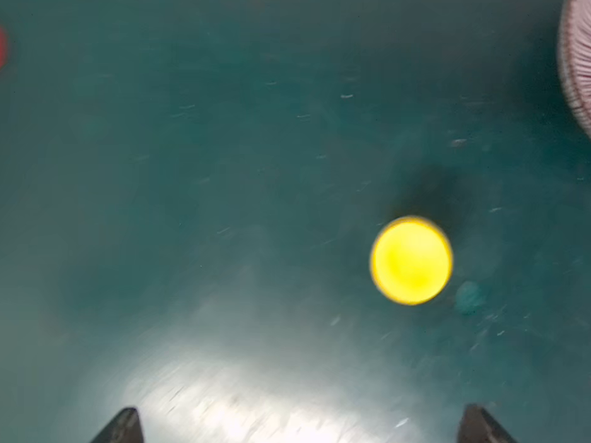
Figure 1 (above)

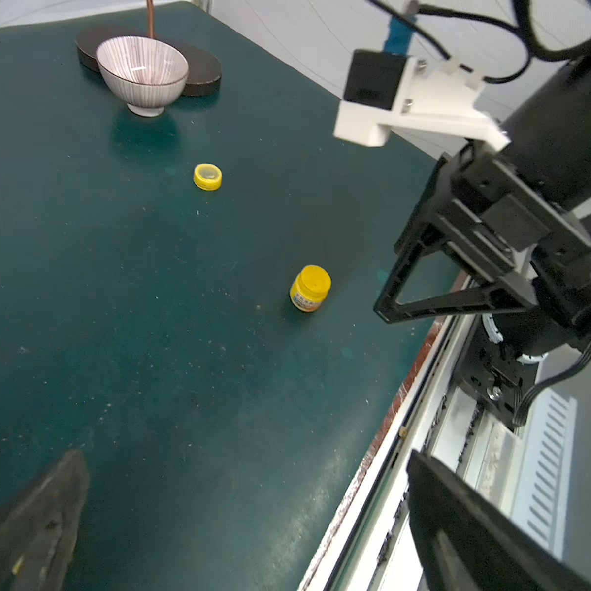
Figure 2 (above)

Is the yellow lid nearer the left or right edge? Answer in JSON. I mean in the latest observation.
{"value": "left"}
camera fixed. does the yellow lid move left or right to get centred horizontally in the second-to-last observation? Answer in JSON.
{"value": "left"}
